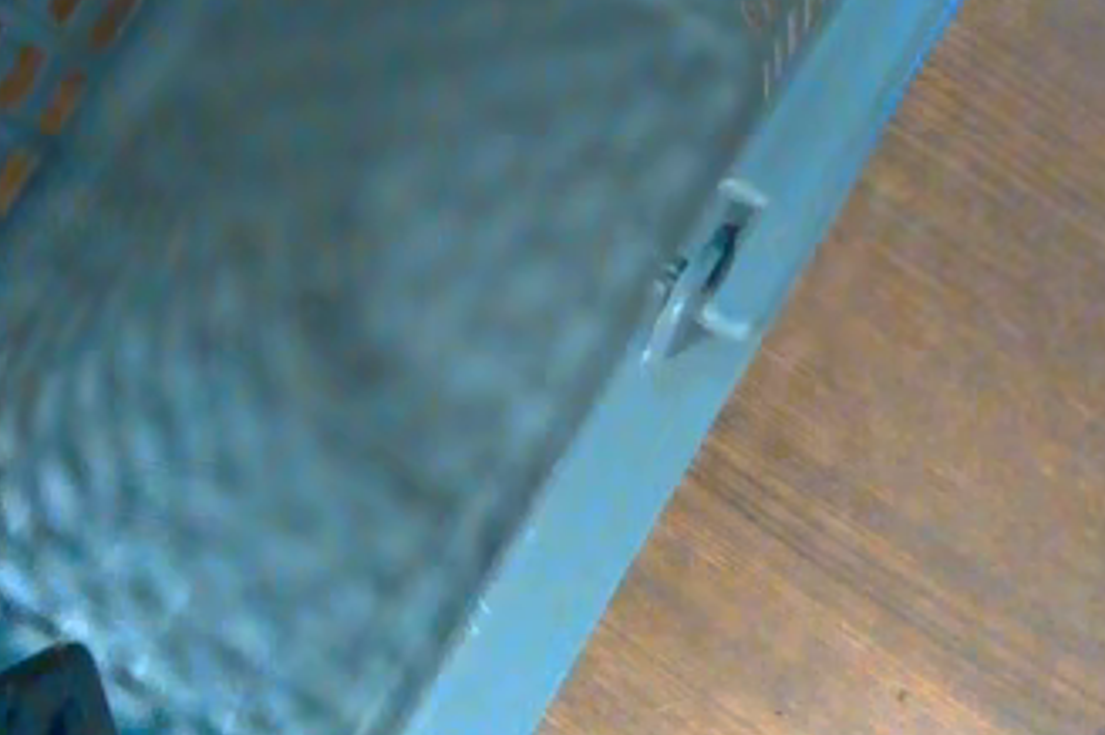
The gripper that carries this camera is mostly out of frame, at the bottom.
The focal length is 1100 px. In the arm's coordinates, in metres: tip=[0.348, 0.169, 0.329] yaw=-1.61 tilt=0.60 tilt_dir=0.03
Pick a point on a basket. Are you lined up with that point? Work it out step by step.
Basket: pixel (237, 75)
Where the gripper would land if it went straight down: (694, 525)
Offset right in the picture ≈ -0.179 m
Offset up in the picture ≈ 0.171 m
Picture right, in the arm's axes = (cos(yaw), sin(yaw)) = (cos(-1.61), sin(-1.61)) = (-0.039, -0.999)
Picture up, in the arm's axes = (-sin(yaw), cos(yaw)) = (0.999, -0.039)
Move = offset right × picture right + offset up × picture up = -0.179 × (-0.039, -0.999) + 0.171 × (0.999, -0.039) = (0.178, 0.172) m
New position = tip + move = (0.348, 0.169) + (0.178, 0.172) = (0.526, 0.341) m
Distance to move = √(0.178² + 0.172²) = 0.248 m
Lined up (within 0.02 m)? 0.248 ≥ 0.02, so no
